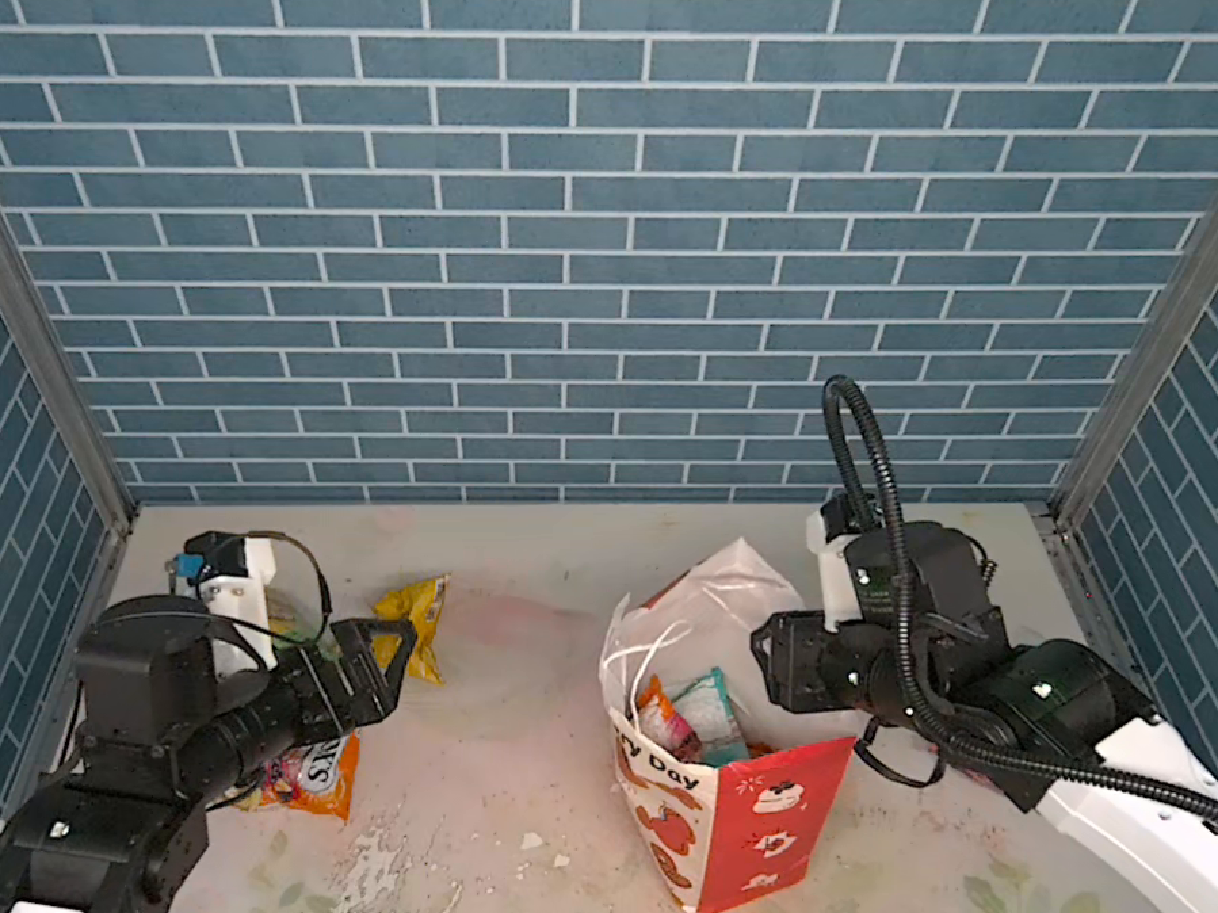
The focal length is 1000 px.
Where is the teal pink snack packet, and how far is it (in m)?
(702, 719), 0.968 m
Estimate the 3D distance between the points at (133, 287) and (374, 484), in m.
0.359
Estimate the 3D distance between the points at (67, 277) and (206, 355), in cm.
15.5
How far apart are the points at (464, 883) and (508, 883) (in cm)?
4.2
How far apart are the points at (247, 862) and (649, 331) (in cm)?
68.6
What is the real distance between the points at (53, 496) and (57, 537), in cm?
4.7
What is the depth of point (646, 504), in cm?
129.1
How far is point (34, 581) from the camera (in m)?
1.113
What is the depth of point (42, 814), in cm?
49.6
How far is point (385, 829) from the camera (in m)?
0.969
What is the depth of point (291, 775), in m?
0.960
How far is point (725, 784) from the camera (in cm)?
72.5
